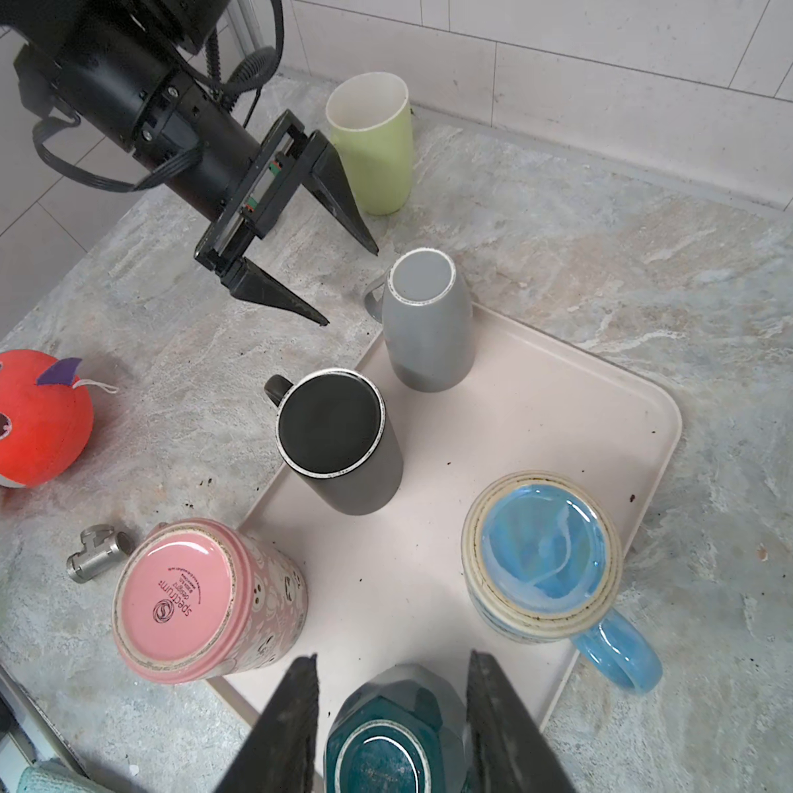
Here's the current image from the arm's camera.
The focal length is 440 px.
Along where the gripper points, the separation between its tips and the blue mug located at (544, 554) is 4.7 in.
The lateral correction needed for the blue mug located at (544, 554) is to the right.
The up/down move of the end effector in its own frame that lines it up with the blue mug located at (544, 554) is 2.9 in down.
